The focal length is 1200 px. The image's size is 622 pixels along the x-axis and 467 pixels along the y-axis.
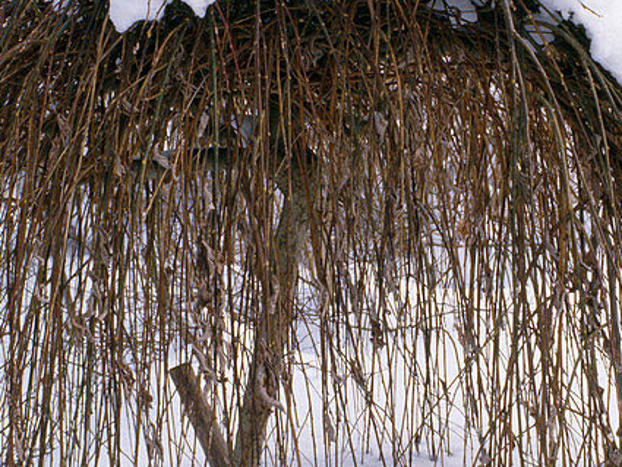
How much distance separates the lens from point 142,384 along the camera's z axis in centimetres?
167

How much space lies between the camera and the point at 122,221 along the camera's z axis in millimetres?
1755

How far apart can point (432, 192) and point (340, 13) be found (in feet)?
2.00

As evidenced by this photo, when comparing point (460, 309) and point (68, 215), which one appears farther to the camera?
point (460, 309)

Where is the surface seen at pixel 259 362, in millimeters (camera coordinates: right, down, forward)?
(-77, 196, 1826)

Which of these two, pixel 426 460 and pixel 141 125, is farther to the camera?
pixel 426 460

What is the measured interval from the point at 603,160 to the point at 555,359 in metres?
0.30

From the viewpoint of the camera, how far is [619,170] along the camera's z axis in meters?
1.83

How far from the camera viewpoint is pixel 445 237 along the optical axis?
76.5 inches

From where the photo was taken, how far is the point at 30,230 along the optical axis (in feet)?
5.87

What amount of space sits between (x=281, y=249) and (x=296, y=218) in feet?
0.22

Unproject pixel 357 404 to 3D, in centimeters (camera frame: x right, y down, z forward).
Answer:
(15, 54, 378)

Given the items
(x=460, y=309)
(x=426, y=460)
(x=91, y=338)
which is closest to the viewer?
(x=91, y=338)

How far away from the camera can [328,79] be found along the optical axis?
2006mm

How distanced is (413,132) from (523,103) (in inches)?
11.0

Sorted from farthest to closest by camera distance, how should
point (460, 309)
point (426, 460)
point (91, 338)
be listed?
1. point (426, 460)
2. point (460, 309)
3. point (91, 338)

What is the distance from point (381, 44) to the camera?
200cm

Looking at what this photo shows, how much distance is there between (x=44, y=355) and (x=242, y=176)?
40cm

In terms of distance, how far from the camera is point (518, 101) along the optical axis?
175cm

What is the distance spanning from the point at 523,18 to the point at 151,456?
871mm

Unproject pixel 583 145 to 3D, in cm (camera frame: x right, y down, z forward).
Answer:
(42, -14, 185)

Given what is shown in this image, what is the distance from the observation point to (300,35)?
194cm

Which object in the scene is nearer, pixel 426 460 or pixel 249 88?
pixel 249 88
